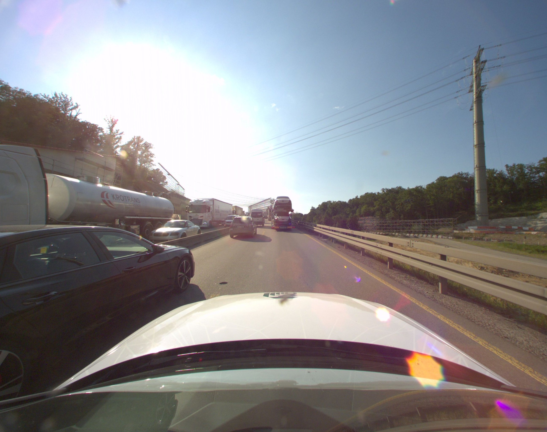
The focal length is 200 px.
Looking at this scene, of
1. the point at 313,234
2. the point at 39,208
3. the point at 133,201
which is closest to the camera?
the point at 39,208

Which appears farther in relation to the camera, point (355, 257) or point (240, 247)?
point (240, 247)

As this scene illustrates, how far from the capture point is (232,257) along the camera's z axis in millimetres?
7707

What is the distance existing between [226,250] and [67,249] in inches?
293

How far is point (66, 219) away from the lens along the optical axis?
29.0 ft

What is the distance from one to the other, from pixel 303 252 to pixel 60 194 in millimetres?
10380

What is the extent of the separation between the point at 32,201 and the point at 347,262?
10916mm

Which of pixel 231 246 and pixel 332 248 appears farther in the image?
pixel 231 246

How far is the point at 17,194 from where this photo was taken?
21.8 feet

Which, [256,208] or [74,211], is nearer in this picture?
[74,211]

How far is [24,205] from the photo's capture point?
6.83 m

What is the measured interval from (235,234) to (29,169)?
9893 millimetres

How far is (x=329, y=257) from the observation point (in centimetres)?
753

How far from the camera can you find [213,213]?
27.9 meters

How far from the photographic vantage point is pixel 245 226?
14.6 m

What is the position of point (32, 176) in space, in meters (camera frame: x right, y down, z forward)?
(-8.51, -1.32, 7.11)

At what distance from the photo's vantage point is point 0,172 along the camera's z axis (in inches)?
248

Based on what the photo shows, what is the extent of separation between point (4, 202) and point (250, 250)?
8.12m

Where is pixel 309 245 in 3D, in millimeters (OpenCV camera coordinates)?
(1691, 1588, 10655)

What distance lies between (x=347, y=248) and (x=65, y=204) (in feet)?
41.0

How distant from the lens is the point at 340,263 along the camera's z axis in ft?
21.5

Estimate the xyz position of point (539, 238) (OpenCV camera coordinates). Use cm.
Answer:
(9825, 863, 7678)

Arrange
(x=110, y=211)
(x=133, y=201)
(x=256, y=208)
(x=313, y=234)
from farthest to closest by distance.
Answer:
(x=256, y=208) > (x=313, y=234) > (x=133, y=201) > (x=110, y=211)
